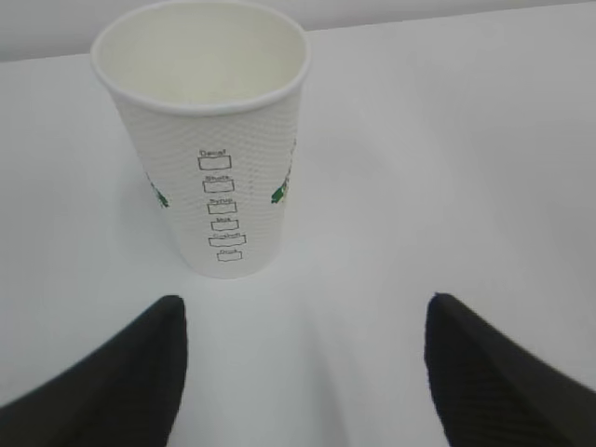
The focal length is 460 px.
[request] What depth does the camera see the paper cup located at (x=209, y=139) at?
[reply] 16.4cm
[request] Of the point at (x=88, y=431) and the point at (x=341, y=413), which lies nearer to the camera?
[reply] The point at (x=88, y=431)
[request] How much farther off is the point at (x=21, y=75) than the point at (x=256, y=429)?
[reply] 19.4cm
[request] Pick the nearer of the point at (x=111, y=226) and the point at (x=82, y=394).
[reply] The point at (x=82, y=394)
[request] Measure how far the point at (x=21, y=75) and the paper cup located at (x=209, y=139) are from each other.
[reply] 31.1cm
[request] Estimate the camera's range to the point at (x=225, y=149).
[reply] 16.9cm
